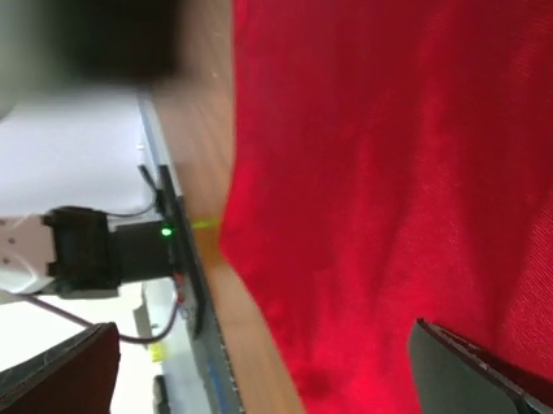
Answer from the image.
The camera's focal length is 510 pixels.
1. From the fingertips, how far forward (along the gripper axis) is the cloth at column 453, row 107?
0.028 meters.
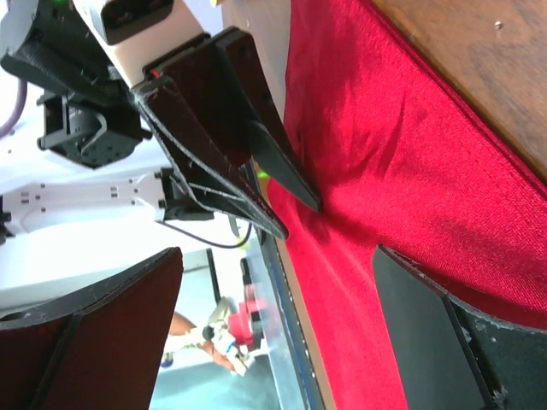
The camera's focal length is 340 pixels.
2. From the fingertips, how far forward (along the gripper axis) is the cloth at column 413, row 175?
0.007 meters.
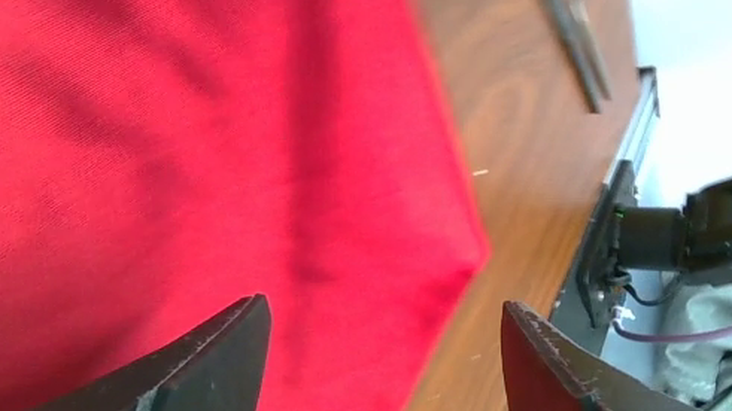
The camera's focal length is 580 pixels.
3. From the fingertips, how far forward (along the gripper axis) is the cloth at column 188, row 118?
0.061 meters.
